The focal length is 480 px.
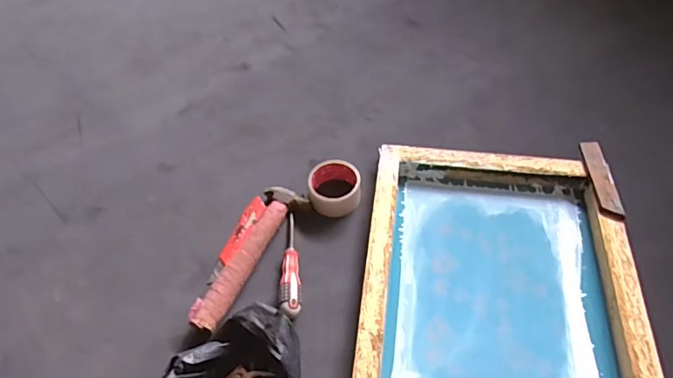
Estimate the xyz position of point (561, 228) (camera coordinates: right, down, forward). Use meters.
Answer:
(0.354, 0.062, 0.761)

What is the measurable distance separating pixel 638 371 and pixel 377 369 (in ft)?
1.041

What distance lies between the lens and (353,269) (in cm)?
73.5

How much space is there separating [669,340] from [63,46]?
127.7cm

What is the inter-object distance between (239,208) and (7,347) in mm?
381

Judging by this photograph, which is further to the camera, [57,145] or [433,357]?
[57,145]

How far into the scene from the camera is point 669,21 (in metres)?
1.098

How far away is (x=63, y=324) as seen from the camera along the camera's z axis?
2.320ft

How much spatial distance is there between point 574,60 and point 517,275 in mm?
567

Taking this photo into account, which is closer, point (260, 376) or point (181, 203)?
point (260, 376)

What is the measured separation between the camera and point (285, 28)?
3.589 ft

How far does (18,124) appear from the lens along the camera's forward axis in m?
0.946

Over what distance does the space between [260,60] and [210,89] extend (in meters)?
0.130

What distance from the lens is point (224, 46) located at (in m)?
1.055

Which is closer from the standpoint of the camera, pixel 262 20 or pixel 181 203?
pixel 181 203

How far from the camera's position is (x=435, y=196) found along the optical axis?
81.3 centimetres

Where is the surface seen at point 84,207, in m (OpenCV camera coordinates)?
(-0.427, 0.032, 0.820)

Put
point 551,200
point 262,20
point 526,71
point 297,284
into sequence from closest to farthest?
1. point 297,284
2. point 551,200
3. point 526,71
4. point 262,20

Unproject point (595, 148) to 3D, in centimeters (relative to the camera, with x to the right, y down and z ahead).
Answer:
(42.9, -6.7, 80.1)

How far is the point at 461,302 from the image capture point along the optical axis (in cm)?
69.2

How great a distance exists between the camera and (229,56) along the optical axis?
1.036m

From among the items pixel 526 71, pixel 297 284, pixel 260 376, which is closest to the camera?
pixel 260 376

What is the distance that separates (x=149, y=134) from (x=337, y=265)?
0.449 m
